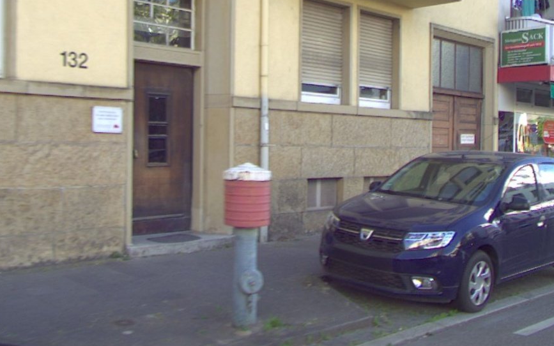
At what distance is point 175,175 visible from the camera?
9.03 m

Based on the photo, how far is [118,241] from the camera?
25.3 feet

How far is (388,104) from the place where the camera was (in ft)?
38.7

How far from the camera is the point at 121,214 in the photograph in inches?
305

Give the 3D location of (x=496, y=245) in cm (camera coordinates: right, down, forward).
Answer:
(219, 69, 661)

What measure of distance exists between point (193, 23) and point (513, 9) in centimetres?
1129

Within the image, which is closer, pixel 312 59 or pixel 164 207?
pixel 164 207

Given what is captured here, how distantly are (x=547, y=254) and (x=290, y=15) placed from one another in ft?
15.9

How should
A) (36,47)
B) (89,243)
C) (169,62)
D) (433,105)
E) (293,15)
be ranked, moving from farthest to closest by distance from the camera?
(433,105) → (293,15) → (169,62) → (89,243) → (36,47)

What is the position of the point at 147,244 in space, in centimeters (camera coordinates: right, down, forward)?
(-164, 87, 789)

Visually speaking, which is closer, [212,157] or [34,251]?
[34,251]

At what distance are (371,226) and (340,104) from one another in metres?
4.43

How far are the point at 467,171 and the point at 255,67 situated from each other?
3.50m

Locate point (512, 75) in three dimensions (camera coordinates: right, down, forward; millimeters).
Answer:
(5159, -2089, 14406)

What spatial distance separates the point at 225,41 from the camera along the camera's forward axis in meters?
8.95

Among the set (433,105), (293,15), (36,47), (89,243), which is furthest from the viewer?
(433,105)

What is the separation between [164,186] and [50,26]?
279 centimetres

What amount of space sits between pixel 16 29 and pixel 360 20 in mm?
6355

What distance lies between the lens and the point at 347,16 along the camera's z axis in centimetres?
1086

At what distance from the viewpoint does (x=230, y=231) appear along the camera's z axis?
8997 millimetres

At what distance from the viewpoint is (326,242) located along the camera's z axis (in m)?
6.88

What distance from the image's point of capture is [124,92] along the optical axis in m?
7.61
